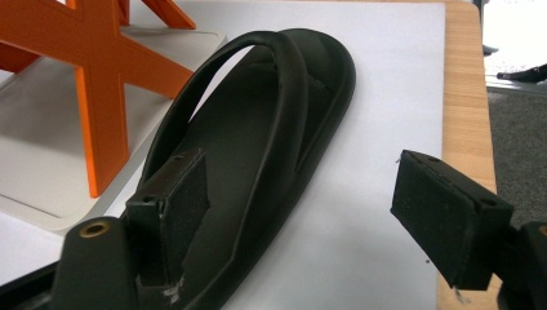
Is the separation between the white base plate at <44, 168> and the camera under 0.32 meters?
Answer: yes
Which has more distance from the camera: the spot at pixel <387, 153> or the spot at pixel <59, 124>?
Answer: the spot at pixel <59, 124>
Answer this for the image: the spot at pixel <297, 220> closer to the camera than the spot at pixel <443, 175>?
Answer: no
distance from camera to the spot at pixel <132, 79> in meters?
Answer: roughly 0.210 meters
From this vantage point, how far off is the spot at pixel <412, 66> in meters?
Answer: roughly 0.256 meters
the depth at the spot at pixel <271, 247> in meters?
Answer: roughly 0.175 meters
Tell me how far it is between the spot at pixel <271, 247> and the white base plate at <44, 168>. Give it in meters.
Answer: roughly 0.206 meters
